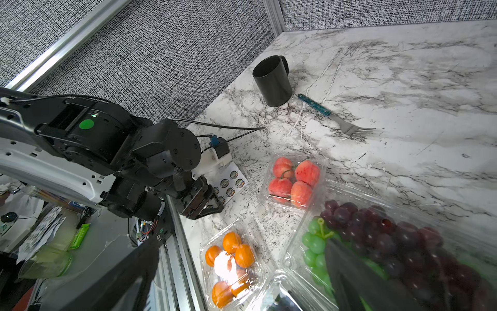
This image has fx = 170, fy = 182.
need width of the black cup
8.0 cm
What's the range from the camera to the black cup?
47.0 cm
